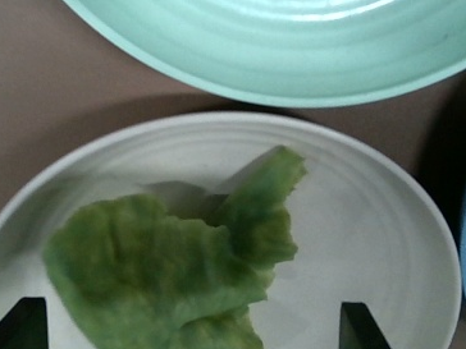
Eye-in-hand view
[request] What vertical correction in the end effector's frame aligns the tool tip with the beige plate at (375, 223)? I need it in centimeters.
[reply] 2.4cm up
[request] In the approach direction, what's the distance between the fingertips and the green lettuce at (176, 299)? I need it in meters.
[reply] ~0.011m
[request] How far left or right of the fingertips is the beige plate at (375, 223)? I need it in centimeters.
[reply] 7.2cm to the right
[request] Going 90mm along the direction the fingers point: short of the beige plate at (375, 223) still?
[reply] nope
